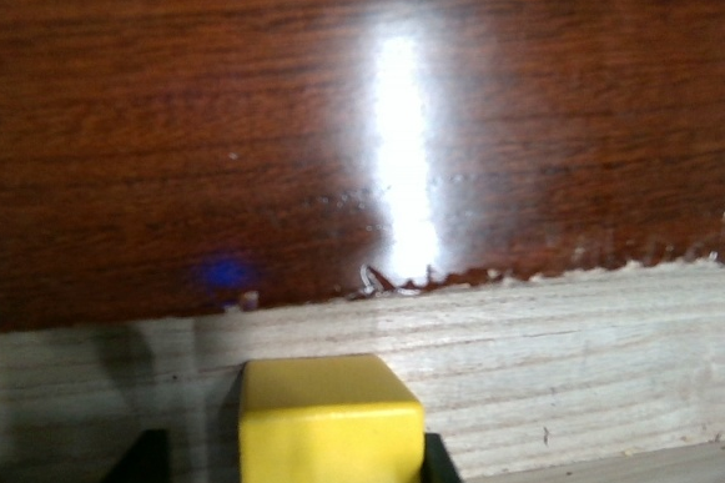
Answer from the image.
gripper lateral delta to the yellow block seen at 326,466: 1.0 cm right
